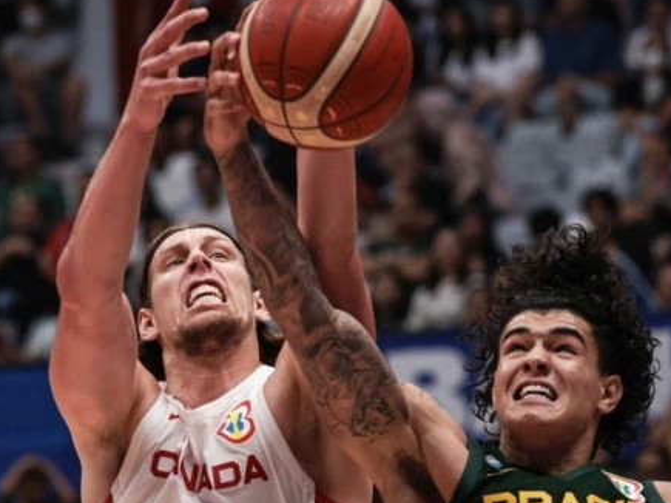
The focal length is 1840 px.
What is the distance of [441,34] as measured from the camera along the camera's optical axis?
1440 cm

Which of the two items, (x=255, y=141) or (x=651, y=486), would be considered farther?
(x=255, y=141)

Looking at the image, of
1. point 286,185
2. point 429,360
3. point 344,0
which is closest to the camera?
point 344,0

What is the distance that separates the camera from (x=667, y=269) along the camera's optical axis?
406 inches

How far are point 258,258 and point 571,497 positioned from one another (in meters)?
1.04

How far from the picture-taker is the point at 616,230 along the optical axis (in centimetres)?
1096

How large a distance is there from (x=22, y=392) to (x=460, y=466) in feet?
21.1

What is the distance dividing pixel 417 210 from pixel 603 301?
23.1 feet

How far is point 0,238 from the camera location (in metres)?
13.7

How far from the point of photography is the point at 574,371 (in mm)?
4981

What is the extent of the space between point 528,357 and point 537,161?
8041 mm

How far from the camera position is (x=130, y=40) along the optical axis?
17.0m

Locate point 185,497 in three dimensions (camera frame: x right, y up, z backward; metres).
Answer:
(-0.41, -0.68, -5.06)

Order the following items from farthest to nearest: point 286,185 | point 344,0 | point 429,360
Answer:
point 286,185 > point 429,360 > point 344,0

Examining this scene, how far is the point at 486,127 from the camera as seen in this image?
44.1ft

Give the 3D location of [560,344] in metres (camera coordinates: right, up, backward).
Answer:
(0.62, -0.26, -5.04)

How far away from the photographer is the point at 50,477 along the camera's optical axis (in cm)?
1090

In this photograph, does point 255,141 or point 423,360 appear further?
point 255,141

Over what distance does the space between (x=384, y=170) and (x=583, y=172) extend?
158cm

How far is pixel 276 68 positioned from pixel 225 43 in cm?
25

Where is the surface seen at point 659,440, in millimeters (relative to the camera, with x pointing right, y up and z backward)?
(1670, -974, -9436)

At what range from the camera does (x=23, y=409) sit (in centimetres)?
1090

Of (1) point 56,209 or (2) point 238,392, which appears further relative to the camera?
(1) point 56,209
